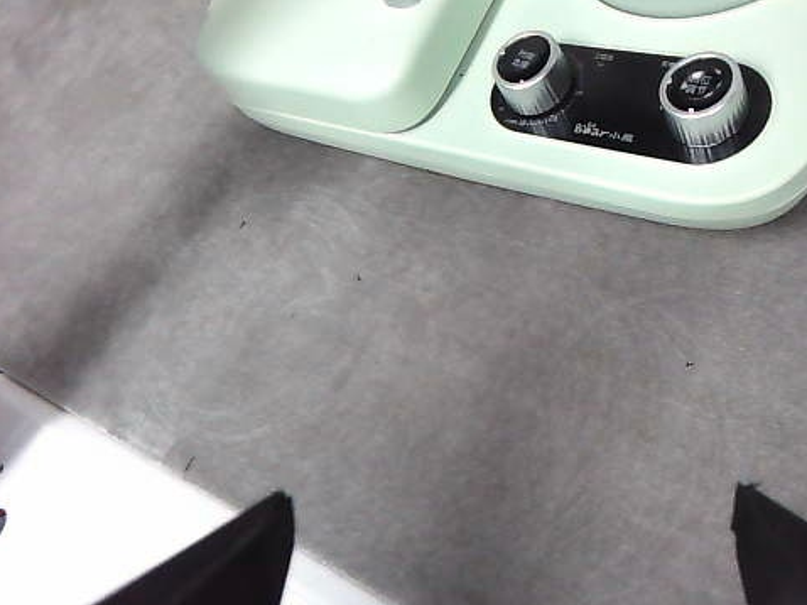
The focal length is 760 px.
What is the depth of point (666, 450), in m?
0.333
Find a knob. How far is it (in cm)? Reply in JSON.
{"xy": [532, 71], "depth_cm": 34.8}
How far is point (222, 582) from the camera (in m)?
0.097
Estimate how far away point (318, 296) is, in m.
0.448
